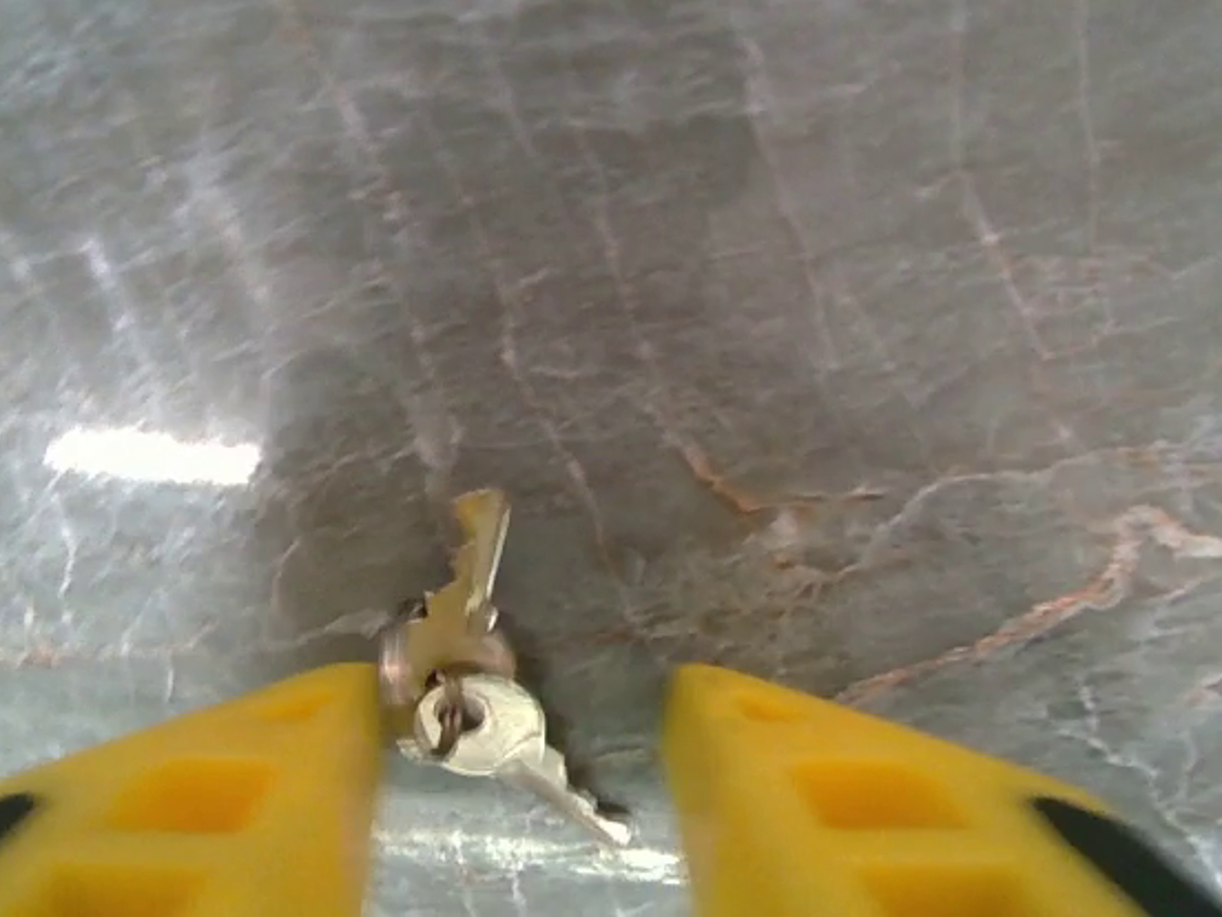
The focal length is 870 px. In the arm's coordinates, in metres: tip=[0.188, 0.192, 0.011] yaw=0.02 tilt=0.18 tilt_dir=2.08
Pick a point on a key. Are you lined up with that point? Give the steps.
Key: at (503, 745)
Where the gripper would land: (532, 703)
Offset right in the picture ≈ -0.003 m
Offset up in the picture ≈ 0.001 m
Picture right, in the arm's axes = (cos(yaw), sin(yaw)) = (cos(0.02), sin(0.02)) = (1.000, 0.020)
Picture up, in the arm's axes = (-sin(yaw), cos(yaw)) = (-0.020, 1.000)
Move = offset right × picture right + offset up × picture up = -0.003 × (1.000, 0.020) + 0.001 × (-0.020, 1.000) = (-0.003, 0.001) m
New position = tip + move = (0.188, 0.192) + (-0.003, 0.001) = (0.185, 0.193) m
Length of the move = √((-0.003)² + 0.001²) = 0.003 m
Lined up (within 0.02 m)? 0.003 < 0.02, so yes
